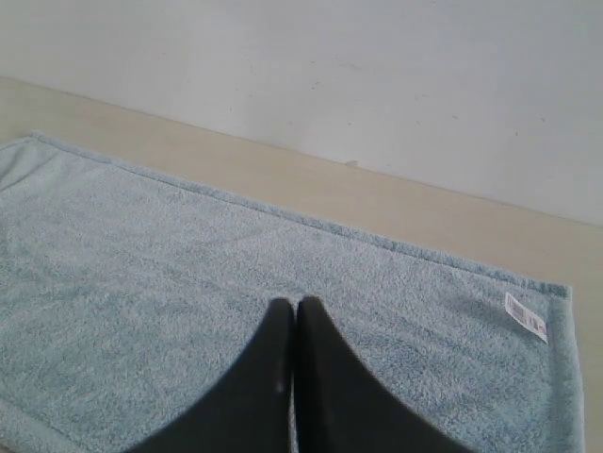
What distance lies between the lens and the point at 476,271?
481 mm

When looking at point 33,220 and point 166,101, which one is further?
point 166,101

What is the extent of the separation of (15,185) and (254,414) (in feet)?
1.967

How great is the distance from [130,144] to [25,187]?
0.583ft

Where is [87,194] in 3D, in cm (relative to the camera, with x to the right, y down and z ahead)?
(-25.4, -1.4, 55.9)

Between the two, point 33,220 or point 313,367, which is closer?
point 313,367

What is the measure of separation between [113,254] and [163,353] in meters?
0.146

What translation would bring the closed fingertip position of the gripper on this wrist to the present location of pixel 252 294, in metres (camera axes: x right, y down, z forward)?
(-0.043, 0.049, 0.304)

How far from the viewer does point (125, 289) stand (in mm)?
416

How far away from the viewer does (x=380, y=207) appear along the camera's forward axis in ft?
1.963

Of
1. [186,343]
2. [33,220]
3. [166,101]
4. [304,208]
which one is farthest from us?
[166,101]

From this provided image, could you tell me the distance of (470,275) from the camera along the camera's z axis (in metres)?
0.475

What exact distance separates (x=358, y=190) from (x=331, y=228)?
0.121 meters

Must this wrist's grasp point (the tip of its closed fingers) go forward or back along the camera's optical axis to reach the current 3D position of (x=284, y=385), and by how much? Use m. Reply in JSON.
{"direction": "back", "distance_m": 0.042}

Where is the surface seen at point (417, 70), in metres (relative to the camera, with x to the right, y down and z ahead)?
(0.154, -0.177, 0.606)

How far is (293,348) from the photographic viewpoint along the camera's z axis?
9.4cm

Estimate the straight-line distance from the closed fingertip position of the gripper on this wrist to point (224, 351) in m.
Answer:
0.262

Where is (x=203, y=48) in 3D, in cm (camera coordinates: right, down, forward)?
(-14.9, -24.4, 72.3)

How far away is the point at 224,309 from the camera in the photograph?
1.328ft

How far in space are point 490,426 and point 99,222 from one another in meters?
0.418

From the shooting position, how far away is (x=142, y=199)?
561mm

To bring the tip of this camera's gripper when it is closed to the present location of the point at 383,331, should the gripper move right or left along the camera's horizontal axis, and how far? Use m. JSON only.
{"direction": "right", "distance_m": 0.072}

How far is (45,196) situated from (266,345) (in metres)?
0.542

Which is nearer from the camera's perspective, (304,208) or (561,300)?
(561,300)

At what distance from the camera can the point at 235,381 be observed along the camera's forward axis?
0.078 meters

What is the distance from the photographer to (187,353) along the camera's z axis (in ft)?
1.176

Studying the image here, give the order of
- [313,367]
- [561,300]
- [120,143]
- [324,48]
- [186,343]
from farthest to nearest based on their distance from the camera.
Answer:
1. [120,143]
2. [324,48]
3. [561,300]
4. [186,343]
5. [313,367]
